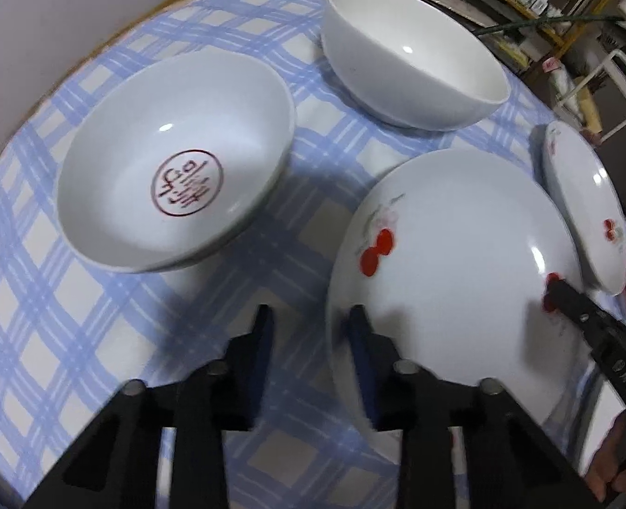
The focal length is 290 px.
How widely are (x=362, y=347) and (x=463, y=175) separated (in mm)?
121

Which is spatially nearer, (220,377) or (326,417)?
(220,377)

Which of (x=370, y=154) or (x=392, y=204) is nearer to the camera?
(x=392, y=204)

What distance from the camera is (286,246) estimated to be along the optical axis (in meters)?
0.144

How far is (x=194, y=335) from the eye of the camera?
0.128m

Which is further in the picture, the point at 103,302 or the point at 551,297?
the point at 551,297

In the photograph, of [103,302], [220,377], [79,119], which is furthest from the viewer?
[79,119]

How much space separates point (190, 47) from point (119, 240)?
16.9cm

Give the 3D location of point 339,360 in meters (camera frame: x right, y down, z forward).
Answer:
(0.011, 0.044, 0.114)

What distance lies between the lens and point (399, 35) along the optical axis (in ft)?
0.560

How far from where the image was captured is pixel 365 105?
0.163 metres

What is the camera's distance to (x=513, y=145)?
194mm

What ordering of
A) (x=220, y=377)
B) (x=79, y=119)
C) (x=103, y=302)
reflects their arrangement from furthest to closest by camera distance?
(x=79, y=119)
(x=103, y=302)
(x=220, y=377)

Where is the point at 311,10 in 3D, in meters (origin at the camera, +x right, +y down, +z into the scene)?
(-0.001, -0.232, 0.201)

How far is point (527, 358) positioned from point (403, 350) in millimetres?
102

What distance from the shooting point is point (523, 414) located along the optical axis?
0.173 feet

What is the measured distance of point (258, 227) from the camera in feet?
0.467

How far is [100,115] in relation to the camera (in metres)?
0.104

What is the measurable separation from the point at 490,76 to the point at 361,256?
6.53 inches

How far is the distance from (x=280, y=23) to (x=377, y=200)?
19.0 cm

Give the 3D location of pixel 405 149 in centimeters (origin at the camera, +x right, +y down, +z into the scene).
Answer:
(6.0, -6.8, 17.1)

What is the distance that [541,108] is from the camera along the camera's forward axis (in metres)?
0.236

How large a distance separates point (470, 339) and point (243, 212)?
146 millimetres
